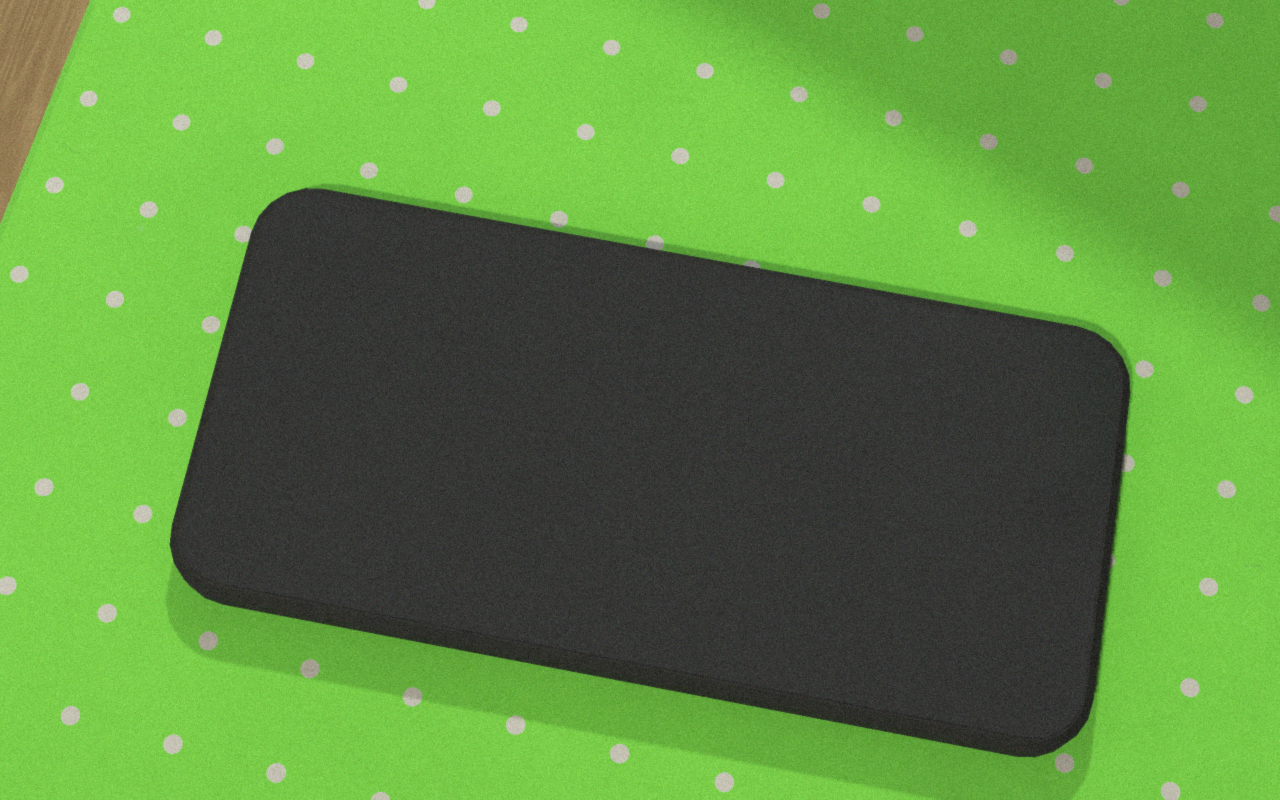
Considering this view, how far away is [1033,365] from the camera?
12.58 inches

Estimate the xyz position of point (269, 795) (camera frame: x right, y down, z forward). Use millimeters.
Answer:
(-56, 60, 305)

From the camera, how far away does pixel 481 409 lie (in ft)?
1.037

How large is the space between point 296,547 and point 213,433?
0.023 m

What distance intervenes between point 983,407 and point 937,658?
4.1cm

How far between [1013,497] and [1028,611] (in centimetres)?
1.8

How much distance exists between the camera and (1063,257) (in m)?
0.334

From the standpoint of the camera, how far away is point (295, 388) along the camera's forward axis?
12.46 inches

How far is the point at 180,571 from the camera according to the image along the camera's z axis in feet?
1.013

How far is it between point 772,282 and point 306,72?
0.291 feet

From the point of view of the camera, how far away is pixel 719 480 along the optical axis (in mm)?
313

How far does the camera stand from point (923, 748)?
0.309m

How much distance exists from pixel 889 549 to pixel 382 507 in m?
0.079

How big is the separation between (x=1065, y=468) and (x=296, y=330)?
0.405 ft

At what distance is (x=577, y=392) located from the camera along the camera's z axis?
1.040 ft

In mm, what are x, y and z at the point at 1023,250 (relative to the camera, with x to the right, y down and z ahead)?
(64, -25, 335)

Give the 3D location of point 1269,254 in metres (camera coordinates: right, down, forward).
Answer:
(0.105, -0.024, 0.335)

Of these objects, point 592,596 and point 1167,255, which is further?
point 1167,255

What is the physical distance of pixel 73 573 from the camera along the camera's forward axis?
0.315m
